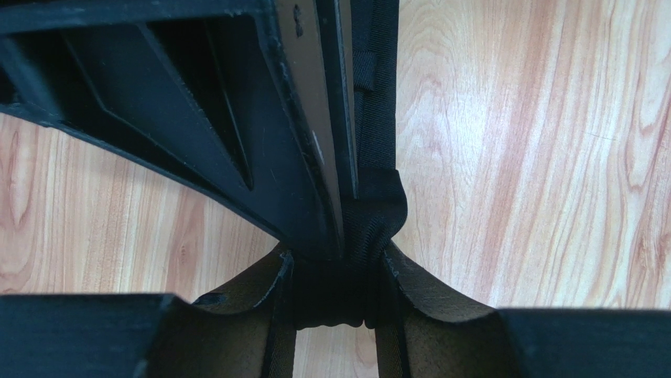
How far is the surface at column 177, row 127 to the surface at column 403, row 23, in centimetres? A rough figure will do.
about 11 centimetres
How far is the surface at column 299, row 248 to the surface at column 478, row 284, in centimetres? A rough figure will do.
about 9 centimetres
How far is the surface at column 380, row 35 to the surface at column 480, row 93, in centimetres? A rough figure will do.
about 5 centimetres
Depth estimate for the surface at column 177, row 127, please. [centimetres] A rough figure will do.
about 8 centimetres
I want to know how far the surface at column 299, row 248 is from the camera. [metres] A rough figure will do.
about 0.11 metres
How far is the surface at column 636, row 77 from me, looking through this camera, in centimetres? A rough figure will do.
about 14 centimetres
